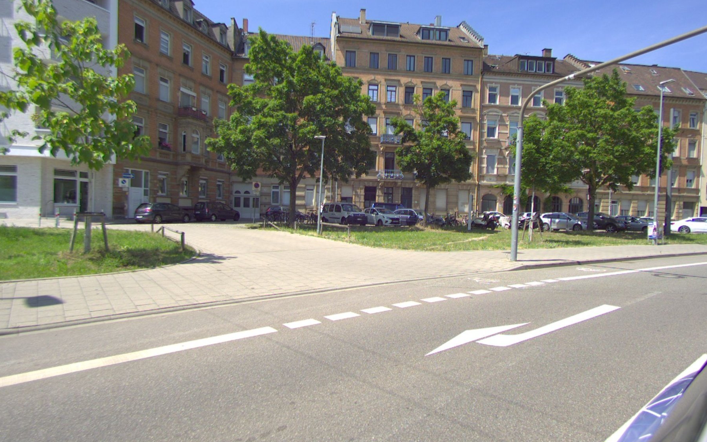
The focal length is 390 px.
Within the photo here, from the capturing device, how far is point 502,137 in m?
43.1

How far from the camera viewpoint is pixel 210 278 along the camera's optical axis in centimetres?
792

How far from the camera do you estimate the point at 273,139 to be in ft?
67.7

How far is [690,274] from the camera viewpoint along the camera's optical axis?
446 inches

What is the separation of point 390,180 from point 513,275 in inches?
1248

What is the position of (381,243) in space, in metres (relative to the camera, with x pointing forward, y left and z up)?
(15.32, -1.09, -0.84)

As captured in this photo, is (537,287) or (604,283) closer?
(537,287)

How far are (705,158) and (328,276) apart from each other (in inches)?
2215

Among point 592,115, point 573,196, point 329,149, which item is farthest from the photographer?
point 573,196

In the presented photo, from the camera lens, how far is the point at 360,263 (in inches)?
421

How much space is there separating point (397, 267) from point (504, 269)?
10.7ft

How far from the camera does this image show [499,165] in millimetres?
43142

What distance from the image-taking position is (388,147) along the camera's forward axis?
41350 mm

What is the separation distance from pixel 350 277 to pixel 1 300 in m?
6.13

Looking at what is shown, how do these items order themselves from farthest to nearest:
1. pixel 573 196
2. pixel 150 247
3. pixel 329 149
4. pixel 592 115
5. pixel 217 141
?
pixel 573 196 > pixel 592 115 > pixel 329 149 > pixel 217 141 > pixel 150 247

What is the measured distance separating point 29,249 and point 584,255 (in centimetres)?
1813

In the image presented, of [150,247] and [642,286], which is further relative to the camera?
[150,247]

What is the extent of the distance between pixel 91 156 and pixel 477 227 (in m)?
24.3

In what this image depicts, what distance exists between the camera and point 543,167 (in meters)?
19.6

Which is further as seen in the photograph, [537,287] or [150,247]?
[150,247]

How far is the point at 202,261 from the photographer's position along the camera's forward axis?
10004mm

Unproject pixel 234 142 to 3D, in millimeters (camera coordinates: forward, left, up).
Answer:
(21562, 6629, 4203)

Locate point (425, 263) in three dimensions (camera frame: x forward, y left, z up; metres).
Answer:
(11.40, -2.08, -1.17)
